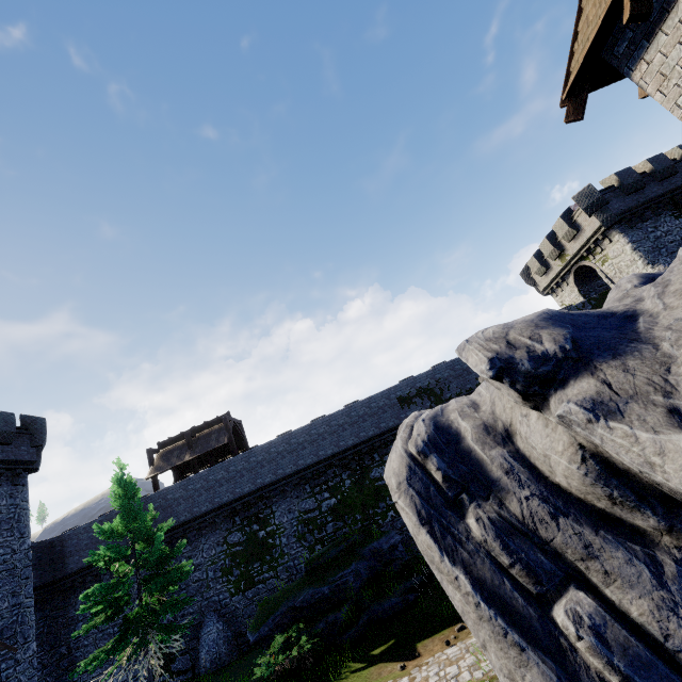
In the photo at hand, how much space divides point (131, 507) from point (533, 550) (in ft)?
58.3

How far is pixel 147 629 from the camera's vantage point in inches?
544

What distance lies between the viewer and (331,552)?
699 inches

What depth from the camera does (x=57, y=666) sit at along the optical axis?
66.7ft

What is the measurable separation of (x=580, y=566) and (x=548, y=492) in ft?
2.02

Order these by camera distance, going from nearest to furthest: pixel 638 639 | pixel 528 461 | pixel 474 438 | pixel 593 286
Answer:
pixel 638 639, pixel 528 461, pixel 474 438, pixel 593 286

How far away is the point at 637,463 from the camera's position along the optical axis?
2.36m

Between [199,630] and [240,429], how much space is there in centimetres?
1229

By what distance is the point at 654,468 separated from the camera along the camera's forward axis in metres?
2.27

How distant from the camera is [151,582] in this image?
45.8ft

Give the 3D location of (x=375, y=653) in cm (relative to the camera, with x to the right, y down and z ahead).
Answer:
(125, 1132, 1234)

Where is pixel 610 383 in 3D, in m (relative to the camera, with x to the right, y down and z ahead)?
(2.14, 0.33, 2.71)

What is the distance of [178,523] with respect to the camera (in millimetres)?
22219

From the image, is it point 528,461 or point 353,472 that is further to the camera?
point 353,472

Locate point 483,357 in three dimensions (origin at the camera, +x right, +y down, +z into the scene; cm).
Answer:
(148, 17, 354)

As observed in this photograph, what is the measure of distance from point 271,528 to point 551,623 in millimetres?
22276

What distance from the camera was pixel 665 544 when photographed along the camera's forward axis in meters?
2.78

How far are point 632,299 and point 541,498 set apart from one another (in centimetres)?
279

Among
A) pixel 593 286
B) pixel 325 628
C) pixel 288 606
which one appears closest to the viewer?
pixel 325 628

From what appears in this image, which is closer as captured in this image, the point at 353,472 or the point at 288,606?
the point at 288,606

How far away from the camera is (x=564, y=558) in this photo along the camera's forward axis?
124 inches

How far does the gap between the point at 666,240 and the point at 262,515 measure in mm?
32343

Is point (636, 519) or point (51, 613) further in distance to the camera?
point (51, 613)
